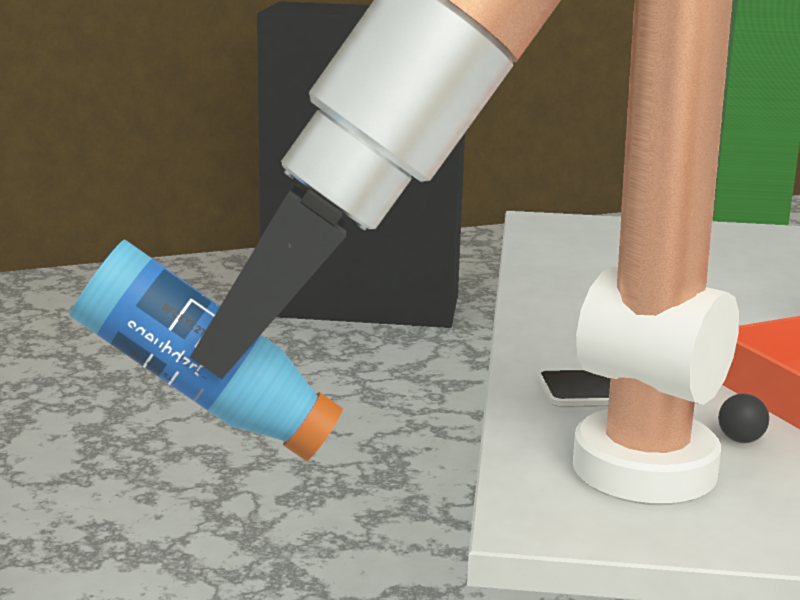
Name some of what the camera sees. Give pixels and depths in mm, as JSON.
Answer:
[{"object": "bottle", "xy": [171, 334], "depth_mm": 550}]

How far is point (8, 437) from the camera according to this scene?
295.2cm

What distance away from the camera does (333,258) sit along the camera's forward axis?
144.62 inches

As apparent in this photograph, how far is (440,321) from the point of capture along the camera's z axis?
3702 millimetres

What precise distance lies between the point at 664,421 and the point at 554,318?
0.401 metres

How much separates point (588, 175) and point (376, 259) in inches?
58.98

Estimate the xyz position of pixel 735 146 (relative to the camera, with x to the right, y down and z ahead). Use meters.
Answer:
(0.685, -0.314, 2.548)

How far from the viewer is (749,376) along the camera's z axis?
1.162 m

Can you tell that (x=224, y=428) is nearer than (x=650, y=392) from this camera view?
No

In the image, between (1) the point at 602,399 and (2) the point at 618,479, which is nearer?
(2) the point at 618,479

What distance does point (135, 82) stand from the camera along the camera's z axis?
4072mm

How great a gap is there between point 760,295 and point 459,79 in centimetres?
100.7

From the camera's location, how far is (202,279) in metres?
4.078

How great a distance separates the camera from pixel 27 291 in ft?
12.882

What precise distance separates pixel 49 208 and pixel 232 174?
62.4 centimetres

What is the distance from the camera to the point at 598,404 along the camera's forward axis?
3.753ft

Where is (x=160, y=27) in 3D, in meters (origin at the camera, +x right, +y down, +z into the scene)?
(-0.777, -0.884, 4.047)

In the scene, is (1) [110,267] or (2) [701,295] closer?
(1) [110,267]
